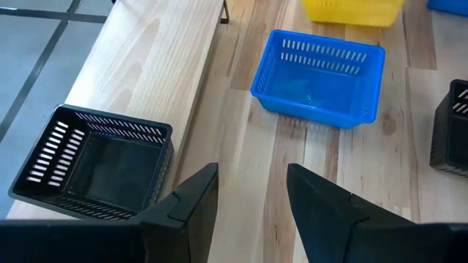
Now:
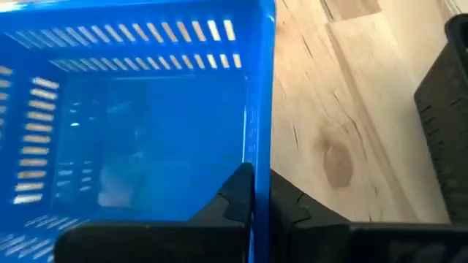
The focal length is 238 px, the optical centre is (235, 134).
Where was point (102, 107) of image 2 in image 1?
[290, 71]
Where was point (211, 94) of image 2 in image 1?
[342, 81]
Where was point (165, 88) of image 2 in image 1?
[321, 72]
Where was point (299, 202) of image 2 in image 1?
on the gripper
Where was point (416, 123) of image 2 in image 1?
[432, 122]
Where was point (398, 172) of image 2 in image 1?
[415, 137]
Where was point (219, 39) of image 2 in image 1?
[359, 60]
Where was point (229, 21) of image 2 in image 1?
[366, 54]
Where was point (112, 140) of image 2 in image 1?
[291, 86]
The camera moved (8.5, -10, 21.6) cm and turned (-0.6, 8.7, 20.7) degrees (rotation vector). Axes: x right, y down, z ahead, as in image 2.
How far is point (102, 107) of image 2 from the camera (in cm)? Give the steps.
Match in image 1: (290, 71)
Lens distortion: small
Without the rotation = (290, 71) rotated by (0.6, -8.7, -20.7) degrees = (228, 61)
Parallax in x = 228 - 102 = 126 px
Pixels from centre = 228 - 235 = -7 px
Depth = (focal length × move right - pixels from centre × move ahead) / parallax = (238 × 8.5 - (-7) × 21.6) / 126 = (2023 - (-151.2)) / 126 = 2174.2 / 126 = 17.3 cm
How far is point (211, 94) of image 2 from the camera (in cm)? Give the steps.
Match in image 1: (342, 81)
Lens distortion: small
Without the rotation = (342, 81) rotated by (0.6, -8.7, -20.7) degrees = (278, 54)
Parallax in x = 278 - 211 = 67 px
Pixels from centre = 278 - 235 = 43 px
Depth = (focal length × move right - pixels from centre × move ahead) / parallax = (238 × 8.5 - 43 × 21.6) / 67 = (2023 - 928.8) / 67 = 1094.2 / 67 = 16.3 cm
